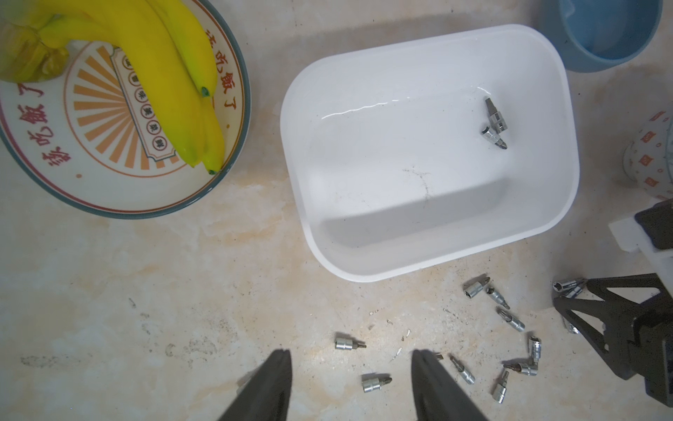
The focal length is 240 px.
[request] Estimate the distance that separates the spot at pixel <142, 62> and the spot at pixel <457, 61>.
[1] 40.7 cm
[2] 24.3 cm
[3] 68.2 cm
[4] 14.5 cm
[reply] 2
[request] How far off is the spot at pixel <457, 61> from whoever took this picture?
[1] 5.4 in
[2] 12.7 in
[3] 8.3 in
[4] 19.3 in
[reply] 3
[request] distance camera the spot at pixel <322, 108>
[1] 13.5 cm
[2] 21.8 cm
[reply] 2
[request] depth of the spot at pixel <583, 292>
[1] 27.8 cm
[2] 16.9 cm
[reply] 1
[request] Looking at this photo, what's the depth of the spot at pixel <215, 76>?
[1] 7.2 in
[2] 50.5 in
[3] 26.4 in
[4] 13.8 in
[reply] 1
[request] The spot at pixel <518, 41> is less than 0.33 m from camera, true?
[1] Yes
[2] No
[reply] 1
